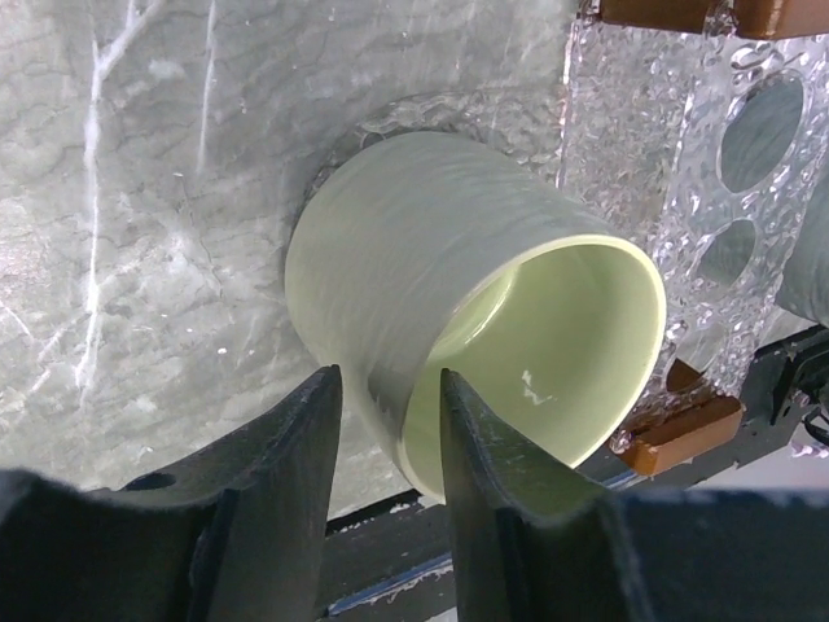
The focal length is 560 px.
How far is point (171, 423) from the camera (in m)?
0.217
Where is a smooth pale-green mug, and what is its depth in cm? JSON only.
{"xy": [460, 272], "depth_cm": 13.6}
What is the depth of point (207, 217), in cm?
18.5
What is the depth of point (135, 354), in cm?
19.7
